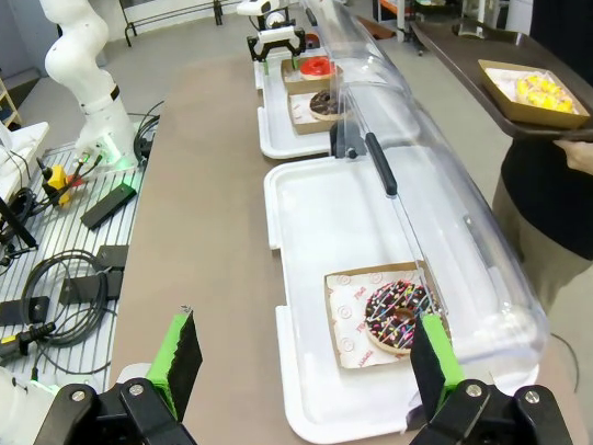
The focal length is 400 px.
Q: Tell me: the surface at (592, 254) or the sprinkled dark donut @ (398, 316), which is nearer the camera?
A: The sprinkled dark donut @ (398, 316).
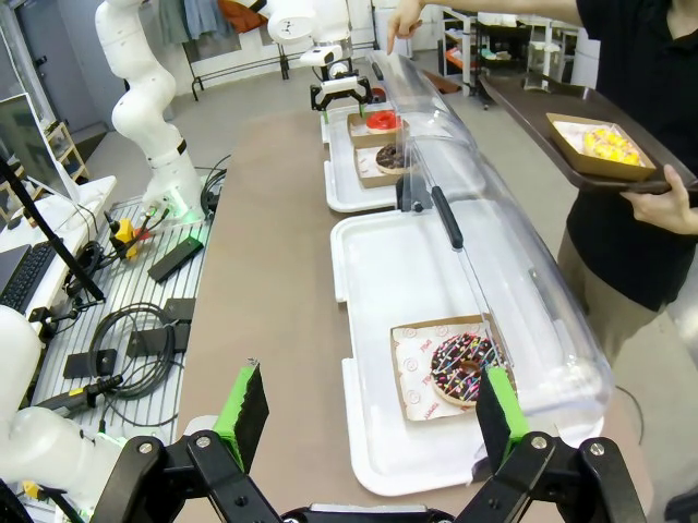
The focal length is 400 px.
Q: Tell me: the brown table @ (284, 272) or the surface at (132, 133), which is nearer the camera?
A: The brown table @ (284, 272).
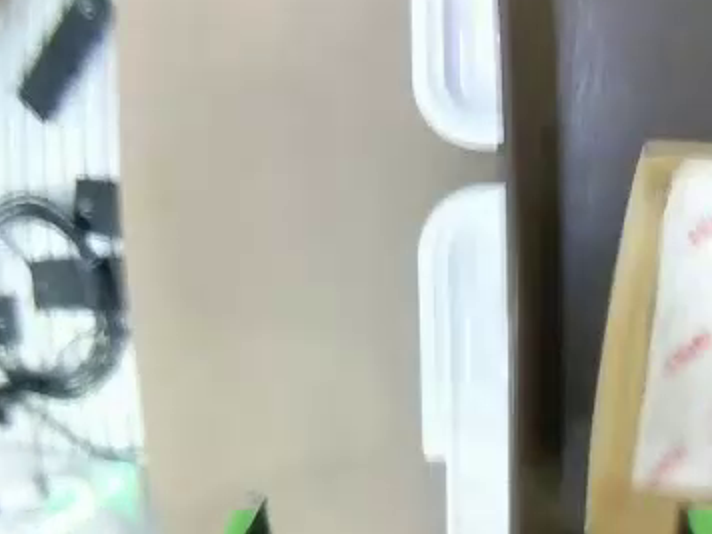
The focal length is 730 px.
Q: Tell me: the surface at (451, 453) or the surface at (189, 351), which is nearer the camera?
A: The surface at (451, 453).
